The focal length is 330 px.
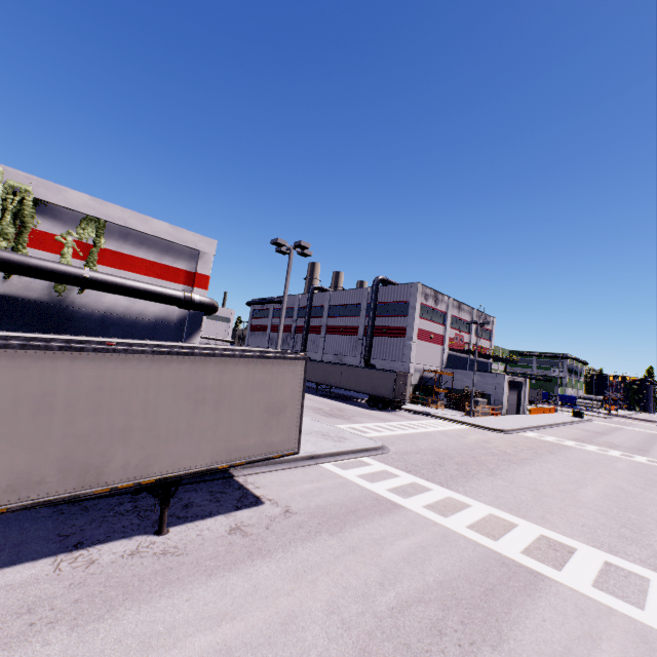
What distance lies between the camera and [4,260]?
1446cm

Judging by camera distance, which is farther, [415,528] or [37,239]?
[37,239]

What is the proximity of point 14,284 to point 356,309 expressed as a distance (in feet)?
124

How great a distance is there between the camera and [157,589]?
5.49 meters

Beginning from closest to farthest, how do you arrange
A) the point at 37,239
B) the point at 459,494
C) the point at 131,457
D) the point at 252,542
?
the point at 131,457
the point at 252,542
the point at 459,494
the point at 37,239

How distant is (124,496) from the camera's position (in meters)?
8.51

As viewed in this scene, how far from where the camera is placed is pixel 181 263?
20922 mm

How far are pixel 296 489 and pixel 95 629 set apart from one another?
20.5 feet

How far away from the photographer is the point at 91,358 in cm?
602

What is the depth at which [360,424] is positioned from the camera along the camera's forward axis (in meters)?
23.1

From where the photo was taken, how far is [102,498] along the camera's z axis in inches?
325

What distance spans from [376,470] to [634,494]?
1191 cm

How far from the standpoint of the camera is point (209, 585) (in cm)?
573

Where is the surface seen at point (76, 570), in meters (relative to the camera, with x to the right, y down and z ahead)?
(-4.37, 4.19, 5.69)

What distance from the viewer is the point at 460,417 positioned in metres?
32.5

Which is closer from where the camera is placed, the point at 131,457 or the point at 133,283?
the point at 131,457

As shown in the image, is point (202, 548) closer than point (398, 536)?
Yes

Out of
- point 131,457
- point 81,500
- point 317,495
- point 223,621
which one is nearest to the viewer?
point 223,621

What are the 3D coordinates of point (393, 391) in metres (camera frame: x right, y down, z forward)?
(6.27, 6.07, 31.59)

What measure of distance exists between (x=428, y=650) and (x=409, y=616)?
2.14ft

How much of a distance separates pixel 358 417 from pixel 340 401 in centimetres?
868

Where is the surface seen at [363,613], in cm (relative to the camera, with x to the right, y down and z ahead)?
(60, 481, 555)

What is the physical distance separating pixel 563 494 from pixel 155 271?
23.4 m
